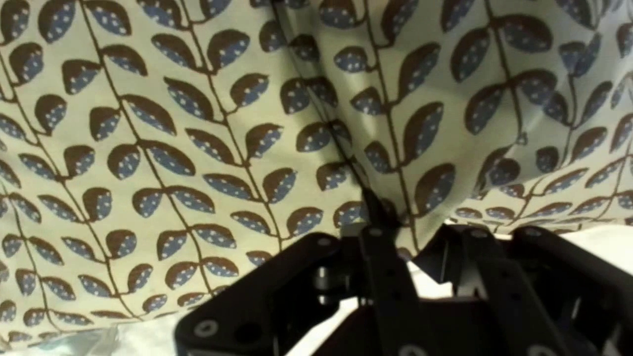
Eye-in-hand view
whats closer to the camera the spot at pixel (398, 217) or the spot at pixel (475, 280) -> spot at pixel (475, 280)
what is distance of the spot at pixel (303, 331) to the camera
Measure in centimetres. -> 11.2
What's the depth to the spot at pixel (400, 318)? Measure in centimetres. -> 7.8
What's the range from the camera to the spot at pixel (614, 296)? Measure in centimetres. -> 9.4
